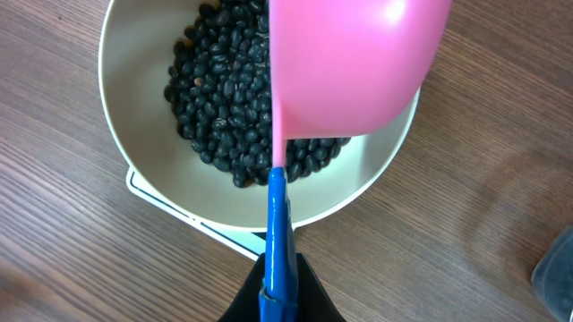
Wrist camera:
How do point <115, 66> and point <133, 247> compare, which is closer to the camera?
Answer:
point <115, 66>
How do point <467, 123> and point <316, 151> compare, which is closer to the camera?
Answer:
point <316, 151>
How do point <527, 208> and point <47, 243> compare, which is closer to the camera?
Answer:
point <527, 208>
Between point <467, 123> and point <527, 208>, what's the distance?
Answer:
about 0.086 metres
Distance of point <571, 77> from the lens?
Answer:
about 0.221 metres
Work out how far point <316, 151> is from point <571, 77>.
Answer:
about 0.209 metres
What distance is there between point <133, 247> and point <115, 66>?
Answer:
about 0.189 metres
